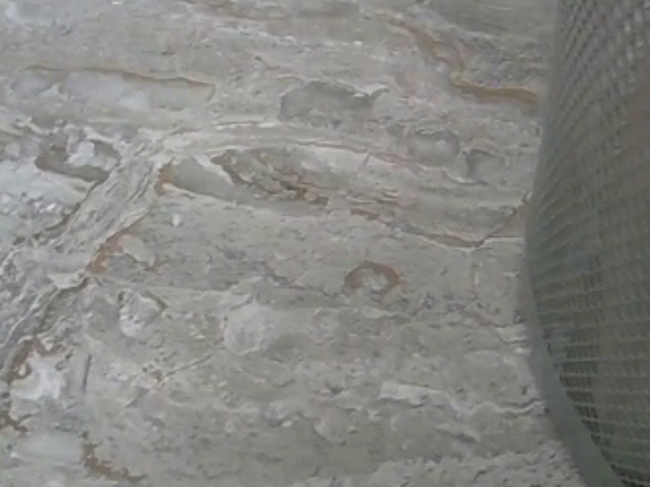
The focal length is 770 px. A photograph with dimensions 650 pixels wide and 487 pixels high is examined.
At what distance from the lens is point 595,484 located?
16.3cm

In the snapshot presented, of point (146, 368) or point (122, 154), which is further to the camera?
point (122, 154)

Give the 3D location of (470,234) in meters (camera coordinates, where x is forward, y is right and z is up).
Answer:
(0.219, 0.042, 0.003)

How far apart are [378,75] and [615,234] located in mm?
158

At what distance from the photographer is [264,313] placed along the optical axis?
0.206 metres

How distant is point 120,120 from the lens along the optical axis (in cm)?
26.0

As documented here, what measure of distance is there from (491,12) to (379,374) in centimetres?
16.7

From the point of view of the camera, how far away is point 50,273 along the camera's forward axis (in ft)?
0.718

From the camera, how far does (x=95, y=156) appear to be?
249 mm

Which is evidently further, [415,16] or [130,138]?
[415,16]

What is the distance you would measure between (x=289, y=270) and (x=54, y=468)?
2.98 inches

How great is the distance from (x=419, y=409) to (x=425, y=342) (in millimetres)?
19

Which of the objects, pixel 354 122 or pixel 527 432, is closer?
pixel 527 432

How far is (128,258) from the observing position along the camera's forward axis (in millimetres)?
221

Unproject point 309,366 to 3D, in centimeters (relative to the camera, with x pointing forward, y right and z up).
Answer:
(19.4, -0.4, -3.1)

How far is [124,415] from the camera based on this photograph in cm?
18.9

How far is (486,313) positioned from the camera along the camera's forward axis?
7.91 inches

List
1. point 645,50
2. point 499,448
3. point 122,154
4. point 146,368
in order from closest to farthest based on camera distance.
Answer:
1. point 645,50
2. point 499,448
3. point 146,368
4. point 122,154

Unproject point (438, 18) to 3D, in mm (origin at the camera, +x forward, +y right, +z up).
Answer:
(292, 44, 86)

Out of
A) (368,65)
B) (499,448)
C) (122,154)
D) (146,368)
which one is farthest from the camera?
(368,65)

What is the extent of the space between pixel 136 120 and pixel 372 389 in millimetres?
128

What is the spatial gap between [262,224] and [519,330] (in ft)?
0.263

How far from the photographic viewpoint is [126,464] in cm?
18.0
